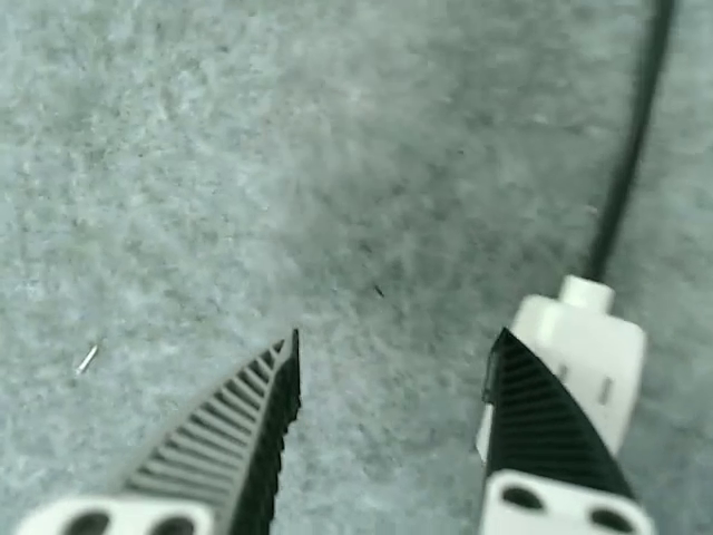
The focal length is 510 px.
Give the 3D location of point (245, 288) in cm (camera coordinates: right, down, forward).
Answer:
(-2.5, 0.6, 12.7)

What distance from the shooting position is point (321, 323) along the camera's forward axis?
0.13 meters

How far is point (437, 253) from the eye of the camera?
0.413 feet

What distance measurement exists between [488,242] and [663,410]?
6.6 cm

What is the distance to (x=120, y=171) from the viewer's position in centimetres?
12.4

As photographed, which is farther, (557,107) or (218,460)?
(557,107)

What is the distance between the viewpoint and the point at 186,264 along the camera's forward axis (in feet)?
0.41

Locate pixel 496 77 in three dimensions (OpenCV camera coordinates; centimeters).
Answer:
(3.5, -4.4, 12.0)

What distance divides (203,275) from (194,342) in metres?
0.02

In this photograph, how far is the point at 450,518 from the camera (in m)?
0.14

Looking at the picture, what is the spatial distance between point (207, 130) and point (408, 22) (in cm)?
5.4

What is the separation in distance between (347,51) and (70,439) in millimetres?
121

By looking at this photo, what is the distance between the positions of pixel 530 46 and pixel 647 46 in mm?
27

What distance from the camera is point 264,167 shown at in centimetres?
12.3

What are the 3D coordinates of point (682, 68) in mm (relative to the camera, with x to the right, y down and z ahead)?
(78, -45, 117)

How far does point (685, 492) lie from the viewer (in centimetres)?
14.1

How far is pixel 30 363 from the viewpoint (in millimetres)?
131

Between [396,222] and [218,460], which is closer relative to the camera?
[218,460]

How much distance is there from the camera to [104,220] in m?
0.12

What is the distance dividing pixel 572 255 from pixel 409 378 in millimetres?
51
